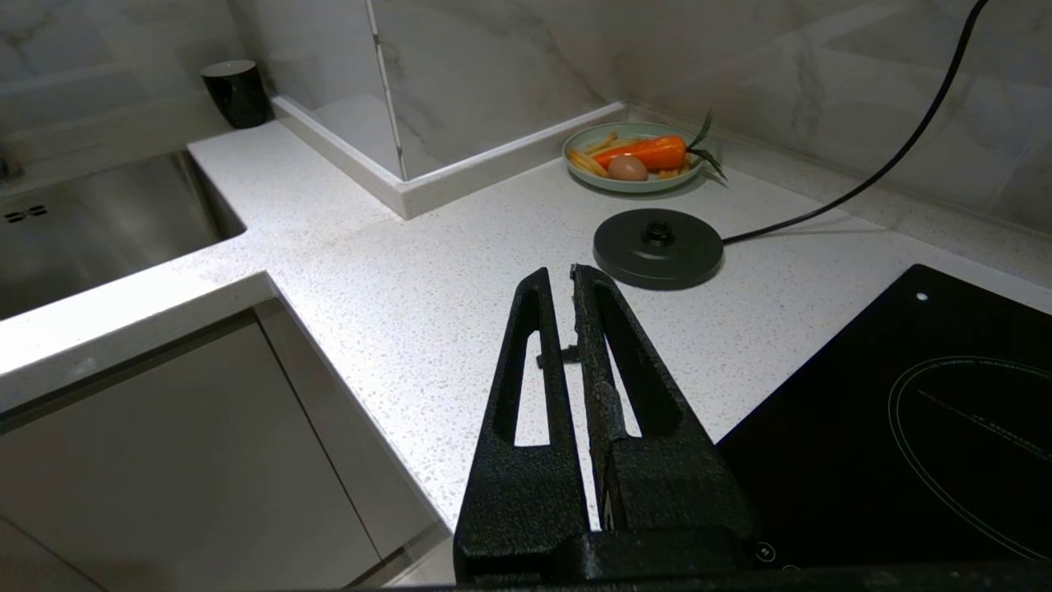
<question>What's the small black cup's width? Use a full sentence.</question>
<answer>Edge to edge, the small black cup spans 8.8 cm.</answer>
